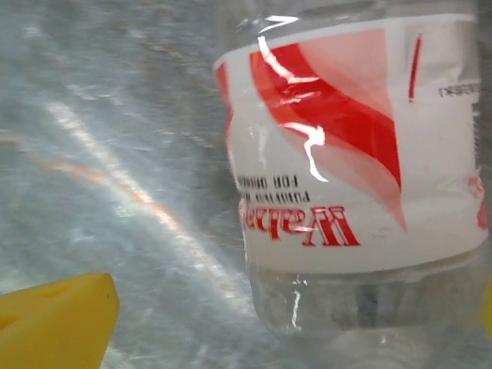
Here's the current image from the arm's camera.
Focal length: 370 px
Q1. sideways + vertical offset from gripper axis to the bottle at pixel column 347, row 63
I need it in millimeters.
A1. Right 10 millimeters; up 56 millimeters.

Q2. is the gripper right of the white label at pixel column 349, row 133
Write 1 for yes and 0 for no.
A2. 0

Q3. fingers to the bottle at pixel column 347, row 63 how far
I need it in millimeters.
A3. 57 millimeters.

